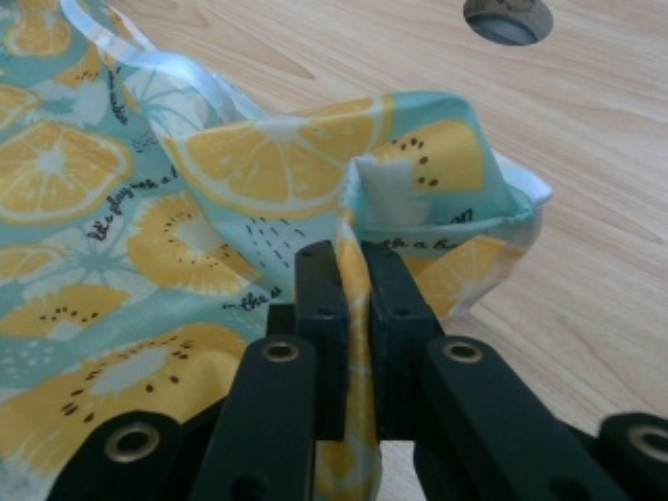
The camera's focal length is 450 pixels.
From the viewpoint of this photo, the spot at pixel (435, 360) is 0.070 metres away.
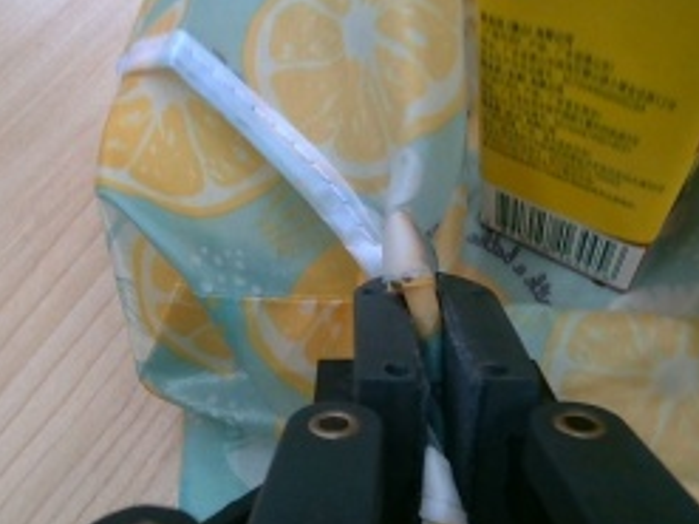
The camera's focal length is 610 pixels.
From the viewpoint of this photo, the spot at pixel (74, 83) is 0.219 metres away.
